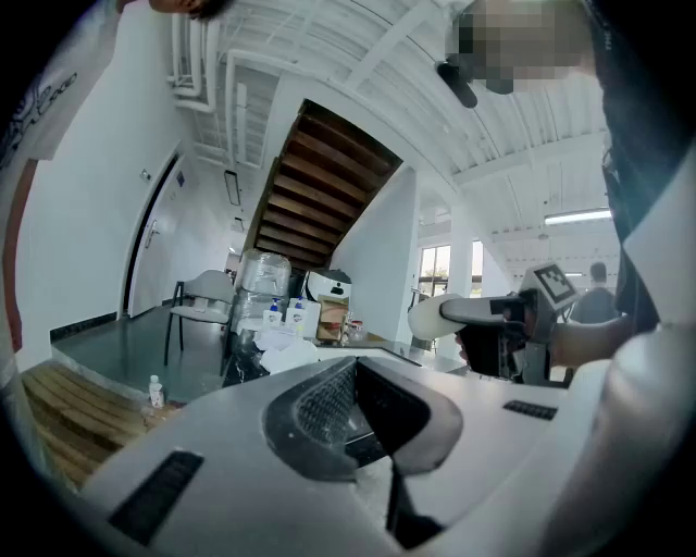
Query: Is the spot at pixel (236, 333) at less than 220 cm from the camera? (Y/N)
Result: Y
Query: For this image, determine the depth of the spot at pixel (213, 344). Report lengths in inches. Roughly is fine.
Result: 56
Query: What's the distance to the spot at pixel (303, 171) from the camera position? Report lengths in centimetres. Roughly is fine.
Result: 164
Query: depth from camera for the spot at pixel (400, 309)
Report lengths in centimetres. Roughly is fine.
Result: 147
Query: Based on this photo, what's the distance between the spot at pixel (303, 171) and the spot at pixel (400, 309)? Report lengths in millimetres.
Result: 1813
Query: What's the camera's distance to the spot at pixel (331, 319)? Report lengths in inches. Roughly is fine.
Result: 61
